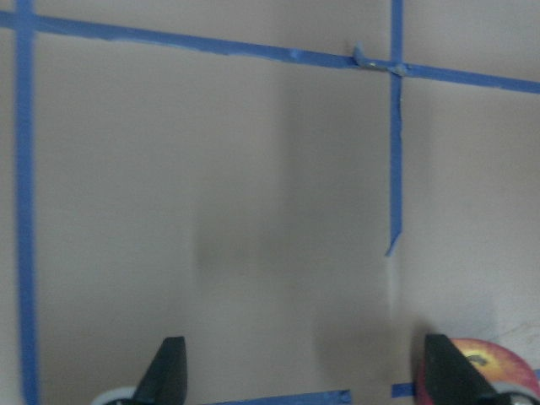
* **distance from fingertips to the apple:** 0.211 meters
